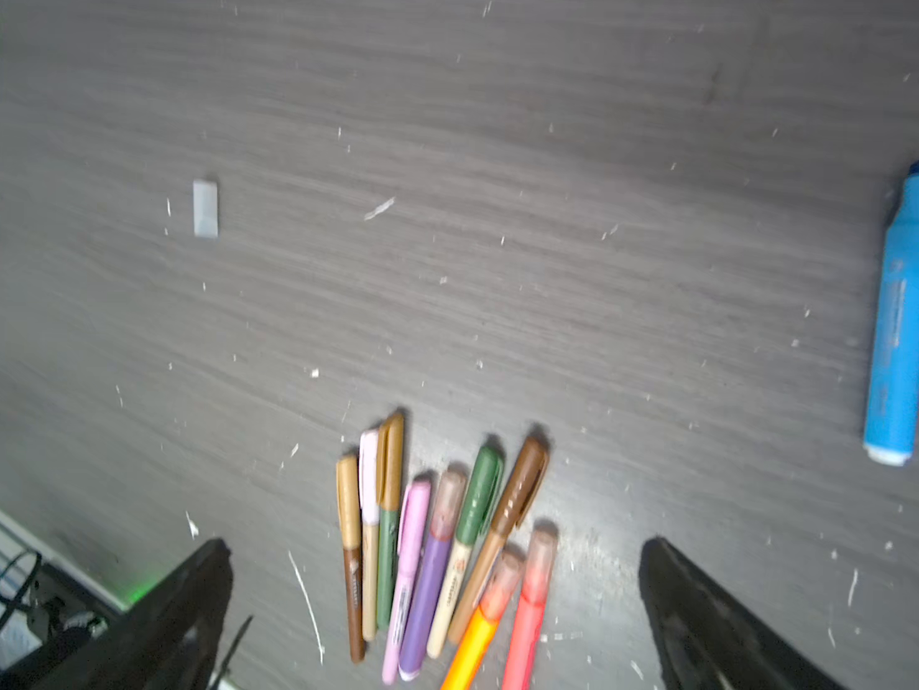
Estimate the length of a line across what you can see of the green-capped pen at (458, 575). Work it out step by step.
Real size ≈ 13.9 cm
Opposite edges: (436, 657), (494, 449)
Apparent size = √((494 - 436)² + (657 - 449)²) = 216 px
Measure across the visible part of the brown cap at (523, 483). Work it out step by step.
Real size ≈ 5.9 cm
Opposite edges: (500, 535), (542, 441)
Apparent size = √((542 - 500)² + (535 - 441)²) = 103 px
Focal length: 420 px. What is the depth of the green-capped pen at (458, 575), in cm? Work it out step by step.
Depth = focal length × real size / apparent size = 420 × 13.9 / 216 = 27.0 cm
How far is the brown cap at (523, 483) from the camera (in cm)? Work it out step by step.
Depth = focal length × real size / apparent size = 420 × 5.9 / 103 = 24.1 cm
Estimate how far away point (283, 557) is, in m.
0.322
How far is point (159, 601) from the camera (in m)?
0.066
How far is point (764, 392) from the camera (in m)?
0.209
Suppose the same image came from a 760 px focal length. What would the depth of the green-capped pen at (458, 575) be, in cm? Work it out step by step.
Depth = focal length × real size / apparent size = 760 × 13.9 / 216 = 48.9 cm
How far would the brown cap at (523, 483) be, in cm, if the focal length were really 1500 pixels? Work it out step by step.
Depth = focal length × real size / apparent size = 1500 × 5.9 / 103 = 85.9 cm
